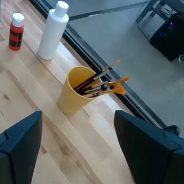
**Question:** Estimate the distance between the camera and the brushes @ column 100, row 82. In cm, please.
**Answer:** around 34.8 centimeters

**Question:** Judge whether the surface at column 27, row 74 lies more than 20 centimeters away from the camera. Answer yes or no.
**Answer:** yes

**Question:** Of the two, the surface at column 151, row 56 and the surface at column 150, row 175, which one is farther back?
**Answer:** the surface at column 151, row 56

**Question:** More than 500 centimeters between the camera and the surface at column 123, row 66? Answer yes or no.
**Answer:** no

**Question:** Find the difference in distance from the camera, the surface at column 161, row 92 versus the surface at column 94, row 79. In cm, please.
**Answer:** around 178.2 centimeters

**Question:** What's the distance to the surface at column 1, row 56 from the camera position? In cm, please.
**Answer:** around 40.6 centimeters

